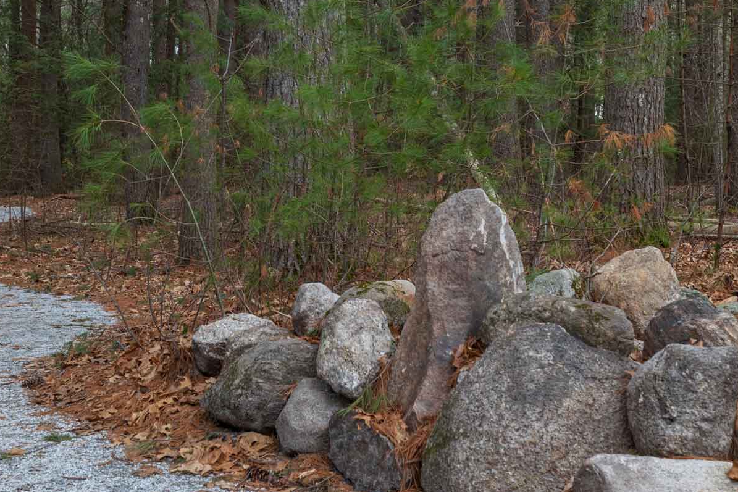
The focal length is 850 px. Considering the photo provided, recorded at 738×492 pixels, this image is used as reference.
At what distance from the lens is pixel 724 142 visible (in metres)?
9.48

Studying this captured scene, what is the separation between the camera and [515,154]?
6.51m

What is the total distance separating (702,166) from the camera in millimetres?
10655

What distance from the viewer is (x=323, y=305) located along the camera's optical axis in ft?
16.7

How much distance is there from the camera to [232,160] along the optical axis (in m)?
6.27

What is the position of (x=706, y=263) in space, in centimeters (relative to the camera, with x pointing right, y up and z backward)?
(315, -16, -825)

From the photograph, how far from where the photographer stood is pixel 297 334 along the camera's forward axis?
16.8 feet

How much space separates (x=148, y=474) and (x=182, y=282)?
4.49 meters

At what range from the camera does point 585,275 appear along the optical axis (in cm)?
558

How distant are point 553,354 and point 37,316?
251 inches

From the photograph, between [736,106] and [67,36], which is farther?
[67,36]

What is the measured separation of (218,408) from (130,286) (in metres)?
5.56

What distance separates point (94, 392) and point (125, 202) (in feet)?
5.30

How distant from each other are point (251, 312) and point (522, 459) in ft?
9.73

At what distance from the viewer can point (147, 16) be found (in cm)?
1366

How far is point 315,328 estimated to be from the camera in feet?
16.5

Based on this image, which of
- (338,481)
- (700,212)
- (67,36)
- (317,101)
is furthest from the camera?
(67,36)

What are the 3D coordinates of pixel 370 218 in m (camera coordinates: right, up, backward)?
(0.01, 0.20, -5.99)

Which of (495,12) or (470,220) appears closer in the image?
(470,220)

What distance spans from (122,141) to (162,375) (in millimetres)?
1576

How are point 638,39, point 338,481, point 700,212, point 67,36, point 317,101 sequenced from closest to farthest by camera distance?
point 338,481 < point 317,101 < point 638,39 < point 700,212 < point 67,36

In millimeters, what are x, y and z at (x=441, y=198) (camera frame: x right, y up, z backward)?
(490, 324, -5835)

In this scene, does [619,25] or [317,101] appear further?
[619,25]
